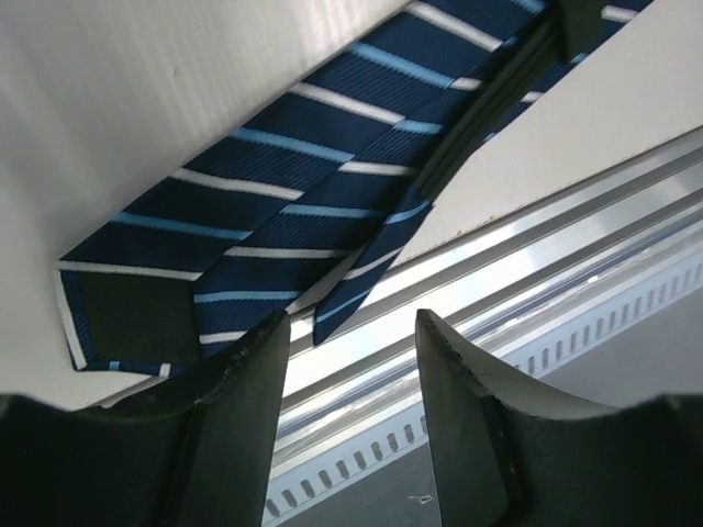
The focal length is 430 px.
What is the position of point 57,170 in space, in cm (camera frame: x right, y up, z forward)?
(-8.9, 2.7, 12.8)

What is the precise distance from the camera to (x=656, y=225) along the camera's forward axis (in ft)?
0.84

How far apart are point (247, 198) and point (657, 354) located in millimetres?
344

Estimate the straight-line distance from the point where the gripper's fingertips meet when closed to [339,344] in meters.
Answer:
0.06

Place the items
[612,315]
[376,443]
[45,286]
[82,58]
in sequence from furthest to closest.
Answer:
1. [612,315]
2. [376,443]
3. [45,286]
4. [82,58]

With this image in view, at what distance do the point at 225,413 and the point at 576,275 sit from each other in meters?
0.23

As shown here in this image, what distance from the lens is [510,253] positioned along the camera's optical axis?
0.22m

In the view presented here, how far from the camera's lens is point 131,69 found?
0.406 feet

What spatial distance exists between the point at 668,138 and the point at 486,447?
235mm

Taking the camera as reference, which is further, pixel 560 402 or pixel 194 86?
pixel 194 86

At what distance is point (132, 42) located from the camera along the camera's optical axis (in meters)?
0.12

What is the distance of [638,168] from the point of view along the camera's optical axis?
0.23 metres

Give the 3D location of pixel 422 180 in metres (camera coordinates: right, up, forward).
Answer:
(0.028, 0.032, 0.170)

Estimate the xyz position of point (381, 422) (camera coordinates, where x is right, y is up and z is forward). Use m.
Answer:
(0.016, -0.090, 0.238)

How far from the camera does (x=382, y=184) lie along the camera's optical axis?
17.2 cm

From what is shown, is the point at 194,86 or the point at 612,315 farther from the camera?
the point at 612,315

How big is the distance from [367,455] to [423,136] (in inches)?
7.14

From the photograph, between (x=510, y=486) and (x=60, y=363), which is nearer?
(x=510, y=486)

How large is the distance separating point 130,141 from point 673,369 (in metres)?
0.43

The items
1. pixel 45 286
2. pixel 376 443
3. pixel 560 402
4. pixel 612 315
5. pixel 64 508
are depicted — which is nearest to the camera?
pixel 64 508

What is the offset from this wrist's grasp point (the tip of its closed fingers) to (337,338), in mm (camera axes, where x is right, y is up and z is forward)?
(-5, -18, 50)

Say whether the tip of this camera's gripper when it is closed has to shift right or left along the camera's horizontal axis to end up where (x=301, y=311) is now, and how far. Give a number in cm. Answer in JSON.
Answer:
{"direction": "left", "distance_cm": 2.1}

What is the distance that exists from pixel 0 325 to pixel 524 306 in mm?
237

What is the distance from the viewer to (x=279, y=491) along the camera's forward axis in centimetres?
23.1

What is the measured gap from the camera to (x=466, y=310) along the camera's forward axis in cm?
22.4

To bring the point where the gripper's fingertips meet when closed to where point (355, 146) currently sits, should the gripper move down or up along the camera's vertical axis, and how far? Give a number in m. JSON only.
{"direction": "up", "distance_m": 0.060}

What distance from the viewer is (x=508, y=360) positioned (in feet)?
0.84
